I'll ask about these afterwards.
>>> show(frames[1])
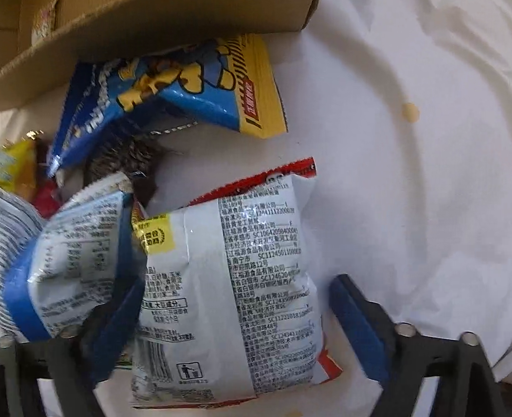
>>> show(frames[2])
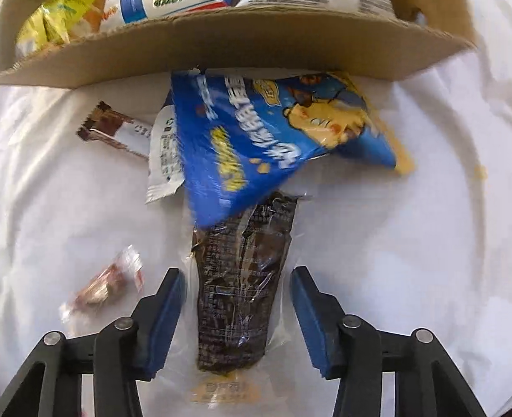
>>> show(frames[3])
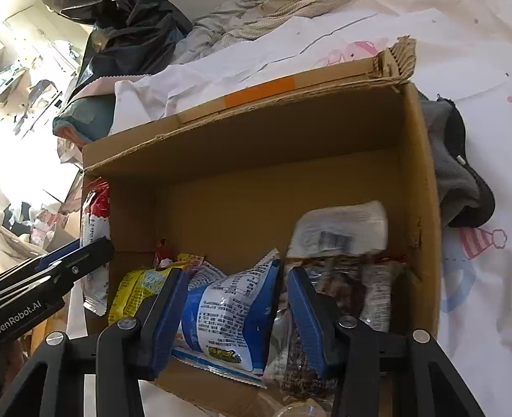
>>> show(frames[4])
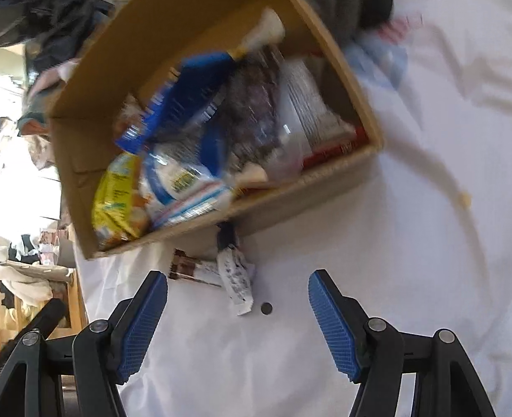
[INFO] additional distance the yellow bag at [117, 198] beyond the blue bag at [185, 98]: 4.1 centimetres
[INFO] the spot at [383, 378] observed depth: 5.2 centimetres
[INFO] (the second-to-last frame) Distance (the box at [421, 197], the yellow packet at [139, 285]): 22.1 centimetres
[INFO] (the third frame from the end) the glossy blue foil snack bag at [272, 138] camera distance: 9.0 centimetres
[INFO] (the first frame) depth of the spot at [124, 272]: 10.3 centimetres
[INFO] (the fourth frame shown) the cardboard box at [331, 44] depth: 10.0 centimetres
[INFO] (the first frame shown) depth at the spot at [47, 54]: 6.9 centimetres
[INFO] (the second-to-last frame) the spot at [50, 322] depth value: 102.2 centimetres
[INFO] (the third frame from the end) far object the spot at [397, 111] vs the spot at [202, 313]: the spot at [397, 111]
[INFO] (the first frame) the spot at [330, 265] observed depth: 11.6 centimetres
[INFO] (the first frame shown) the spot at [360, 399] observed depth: 10.4 centimetres
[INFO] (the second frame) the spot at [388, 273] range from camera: 11.1 centimetres
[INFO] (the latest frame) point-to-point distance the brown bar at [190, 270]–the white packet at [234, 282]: 5.6 centimetres
